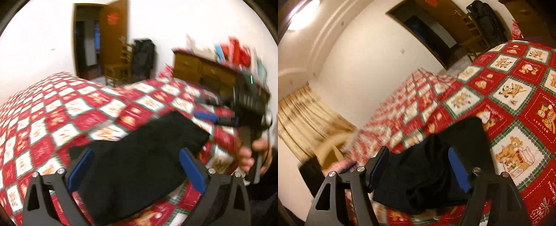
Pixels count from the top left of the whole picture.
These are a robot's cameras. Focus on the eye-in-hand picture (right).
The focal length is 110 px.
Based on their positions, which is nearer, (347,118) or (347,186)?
(347,186)

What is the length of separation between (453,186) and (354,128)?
2594 millimetres

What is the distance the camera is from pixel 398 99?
0.897 m

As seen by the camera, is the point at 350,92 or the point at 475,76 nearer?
the point at 475,76

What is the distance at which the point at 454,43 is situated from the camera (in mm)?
3169

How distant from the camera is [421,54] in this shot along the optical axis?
6.760ft

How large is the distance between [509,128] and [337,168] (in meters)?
1.583

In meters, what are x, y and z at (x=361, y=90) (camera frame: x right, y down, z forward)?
(-1.377, -0.714, 2.242)

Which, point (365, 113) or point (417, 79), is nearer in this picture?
point (417, 79)

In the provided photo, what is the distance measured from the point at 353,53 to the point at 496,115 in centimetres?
282.9

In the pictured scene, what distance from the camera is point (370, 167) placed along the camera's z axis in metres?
0.071

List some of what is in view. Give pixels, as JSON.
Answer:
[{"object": "patterned quilt", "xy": [521, 97]}]

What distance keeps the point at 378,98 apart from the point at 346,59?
1.371 meters

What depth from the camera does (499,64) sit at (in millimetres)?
215

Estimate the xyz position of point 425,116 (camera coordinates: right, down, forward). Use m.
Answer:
(0.025, -0.013, 0.380)

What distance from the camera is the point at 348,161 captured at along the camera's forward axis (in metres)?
1.066

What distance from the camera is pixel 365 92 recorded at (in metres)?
2.280

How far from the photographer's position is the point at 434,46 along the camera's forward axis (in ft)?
10.242
